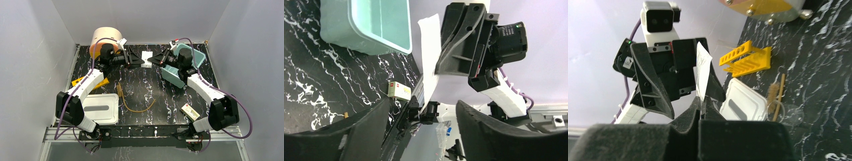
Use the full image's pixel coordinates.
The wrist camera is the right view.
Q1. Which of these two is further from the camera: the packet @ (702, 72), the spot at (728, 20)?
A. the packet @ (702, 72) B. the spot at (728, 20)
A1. B

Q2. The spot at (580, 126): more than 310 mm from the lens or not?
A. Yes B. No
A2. A

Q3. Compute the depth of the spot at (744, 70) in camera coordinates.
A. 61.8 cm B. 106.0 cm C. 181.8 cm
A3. A

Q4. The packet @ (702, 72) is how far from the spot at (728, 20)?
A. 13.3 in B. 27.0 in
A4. B

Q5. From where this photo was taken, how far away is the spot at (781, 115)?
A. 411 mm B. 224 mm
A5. A

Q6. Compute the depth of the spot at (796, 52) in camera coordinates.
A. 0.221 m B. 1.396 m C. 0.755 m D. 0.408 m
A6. D

